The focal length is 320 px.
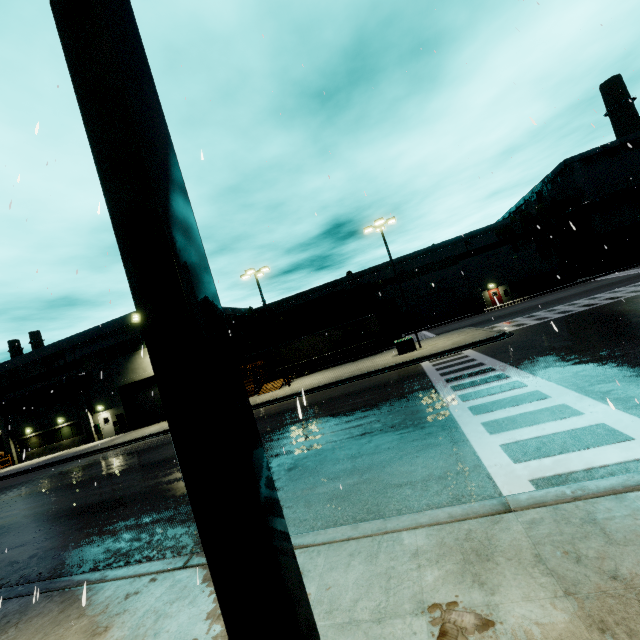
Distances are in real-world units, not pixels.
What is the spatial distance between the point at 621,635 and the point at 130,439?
27943mm

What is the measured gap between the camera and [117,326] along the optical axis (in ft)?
103

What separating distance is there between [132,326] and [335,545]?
32.7 m

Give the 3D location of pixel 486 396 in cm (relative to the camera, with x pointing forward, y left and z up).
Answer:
(952, -495, -227)

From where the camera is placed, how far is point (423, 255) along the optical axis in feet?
151

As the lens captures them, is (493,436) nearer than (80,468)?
Yes

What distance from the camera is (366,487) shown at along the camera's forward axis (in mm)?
6406

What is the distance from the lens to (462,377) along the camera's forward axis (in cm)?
1259

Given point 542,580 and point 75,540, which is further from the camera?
point 75,540

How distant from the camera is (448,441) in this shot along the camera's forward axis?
730cm

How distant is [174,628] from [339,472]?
423cm

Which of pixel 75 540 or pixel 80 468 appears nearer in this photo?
pixel 75 540

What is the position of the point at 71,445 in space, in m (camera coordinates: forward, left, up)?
(33.03, 25.65, -12.95)

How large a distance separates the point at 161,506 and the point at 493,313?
37338 millimetres

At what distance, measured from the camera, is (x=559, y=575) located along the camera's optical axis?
3047 mm

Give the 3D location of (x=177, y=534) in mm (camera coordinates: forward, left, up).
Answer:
(6961, 3100, -4666)

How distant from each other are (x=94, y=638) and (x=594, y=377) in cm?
1125

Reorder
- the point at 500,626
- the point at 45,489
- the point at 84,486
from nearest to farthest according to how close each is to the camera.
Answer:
the point at 500,626 → the point at 84,486 → the point at 45,489

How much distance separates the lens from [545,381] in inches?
362

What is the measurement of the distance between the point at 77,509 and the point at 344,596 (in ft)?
39.9

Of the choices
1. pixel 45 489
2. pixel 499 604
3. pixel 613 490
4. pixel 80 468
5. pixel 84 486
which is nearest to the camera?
pixel 499 604

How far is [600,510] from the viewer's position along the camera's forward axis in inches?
144

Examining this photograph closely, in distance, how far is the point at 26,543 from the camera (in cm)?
942
